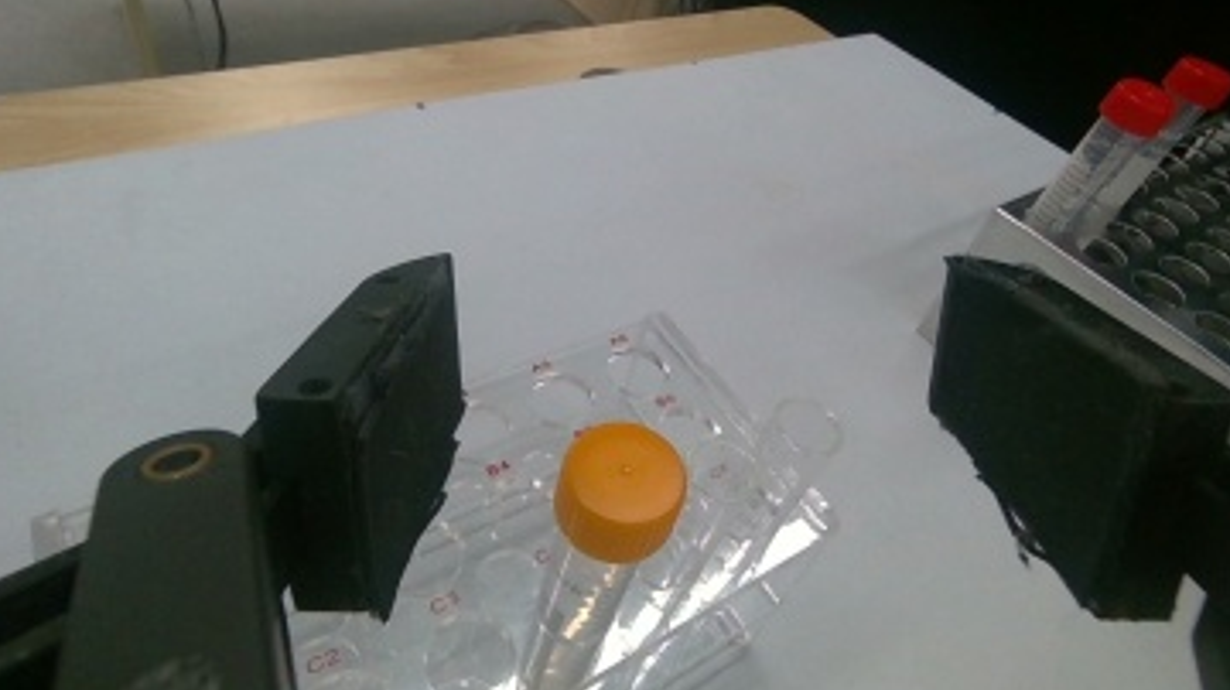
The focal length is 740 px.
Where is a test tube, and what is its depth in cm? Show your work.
Pixel: (1136, 107)
Edge pixels: (1039, 229), (1155, 85)
Span in the image = sqrt((1155 - 1039)^2 + (229 - 85)^2) = 185 px
Real span ≈ 6.4 cm
Depth = focal length * real span / span in the image = 740 * 6.4 / 185 = 25.6 cm
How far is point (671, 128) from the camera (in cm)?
44.5
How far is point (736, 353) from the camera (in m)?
0.32
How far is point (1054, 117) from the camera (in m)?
0.99
